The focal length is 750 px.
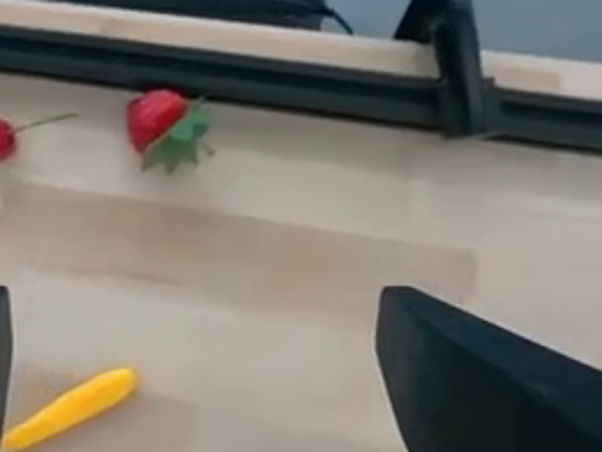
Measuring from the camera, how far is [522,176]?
36.5 cm

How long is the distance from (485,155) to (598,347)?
0.308 ft

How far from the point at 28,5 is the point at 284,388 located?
0.22m

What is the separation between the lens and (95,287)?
344 mm

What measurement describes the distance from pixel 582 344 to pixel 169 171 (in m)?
0.20

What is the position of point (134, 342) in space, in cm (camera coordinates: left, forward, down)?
(7.6, 34.1, 5.3)

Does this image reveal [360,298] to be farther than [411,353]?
Yes

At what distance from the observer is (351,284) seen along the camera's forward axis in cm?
35.2

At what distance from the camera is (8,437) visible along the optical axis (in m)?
0.33

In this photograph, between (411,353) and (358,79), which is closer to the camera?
(411,353)

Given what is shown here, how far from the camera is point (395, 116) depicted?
1.171ft

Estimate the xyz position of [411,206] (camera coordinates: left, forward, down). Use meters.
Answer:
(-0.048, 0.360, -0.009)

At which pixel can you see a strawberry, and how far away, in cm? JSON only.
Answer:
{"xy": [157, 121], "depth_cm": 33.5}

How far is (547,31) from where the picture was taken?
50.49 inches

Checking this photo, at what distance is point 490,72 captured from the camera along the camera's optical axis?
1.200 feet

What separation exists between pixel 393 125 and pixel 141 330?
15.1 cm

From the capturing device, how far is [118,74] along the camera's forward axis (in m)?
0.35
